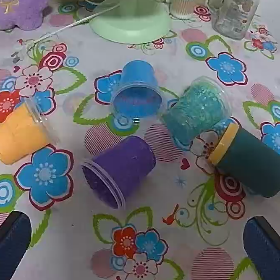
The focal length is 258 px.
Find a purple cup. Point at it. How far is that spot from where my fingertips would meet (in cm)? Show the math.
Where the fingertips would meet: at (135, 206), depth: about 13.1 cm
Purple cup: at (118, 171), depth: about 28.0 cm
Forward = object depth - fingertip depth = 28.0 - 13.1 = 14.9 cm
Right of the fingertips: about -1.8 cm
Down from the fingertips: about 0.0 cm
Straight-line distance = sqrt(forward^2 + right^2 + down^2) = sqrt(14.9^2 + (-1.8)^2 + 0.0^2) = 15.0 cm
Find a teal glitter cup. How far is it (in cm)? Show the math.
Location: (196, 112)
Edge pixels: (168, 130), (221, 93)
Size in pixels = sqrt((221 - 168)^2 + (130 - 93)^2) = 65 px
Real size: about 9.2 cm
Depth = focal length * real size / size in pixels = 258 * 9.2 / 65 = 36.5 cm
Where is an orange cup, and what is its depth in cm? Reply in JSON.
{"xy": [18, 135], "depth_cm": 30.5}
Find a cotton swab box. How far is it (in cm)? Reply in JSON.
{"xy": [184, 0], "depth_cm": 50.0}
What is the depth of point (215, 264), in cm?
29.2
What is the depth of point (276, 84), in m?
0.461
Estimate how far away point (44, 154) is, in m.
0.354
